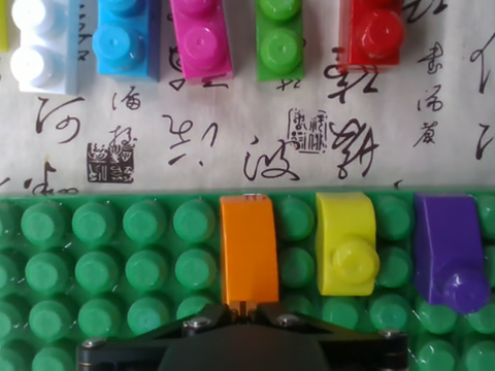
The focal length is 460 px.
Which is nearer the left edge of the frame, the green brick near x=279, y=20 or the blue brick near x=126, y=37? The blue brick.
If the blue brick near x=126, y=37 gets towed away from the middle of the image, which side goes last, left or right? Right.
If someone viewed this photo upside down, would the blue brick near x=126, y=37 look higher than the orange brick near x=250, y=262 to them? No.
